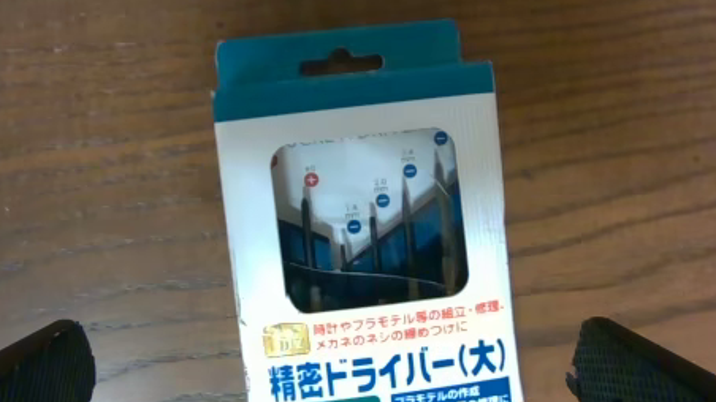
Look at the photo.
Quick one: depth of pixel column 477, row 372? -> about 14.2 centimetres
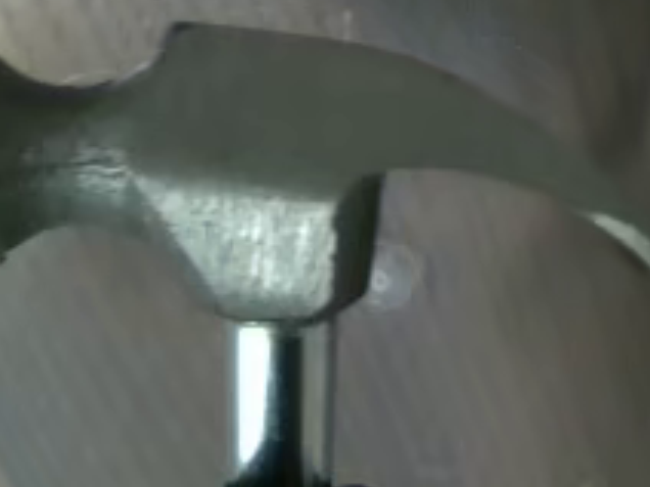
Quick one: depth of pixel column 320, row 114? -> about 7.6 centimetres
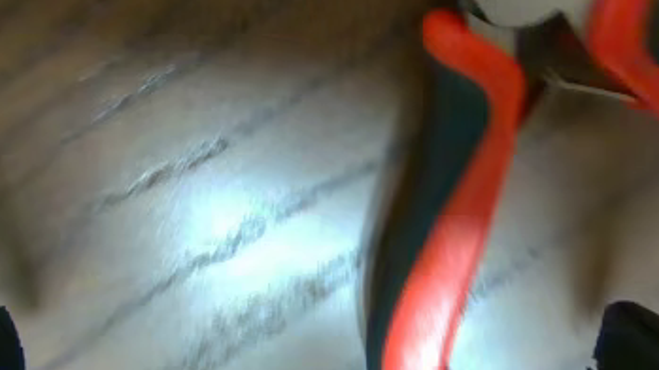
Quick one: depth of pixel column 286, row 148? -> about 8.7 centimetres
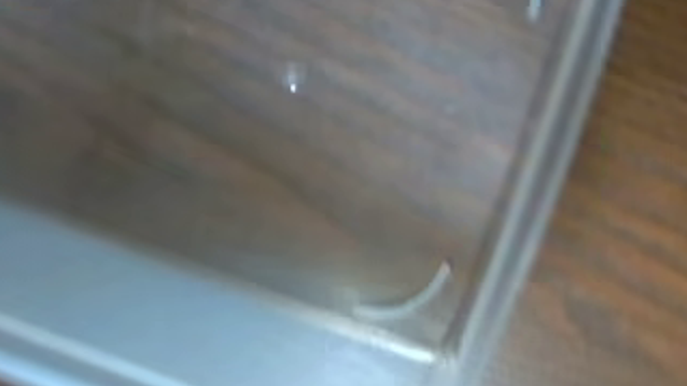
Quick one: depth of pixel column 324, row 382? -> about 25.9 centimetres
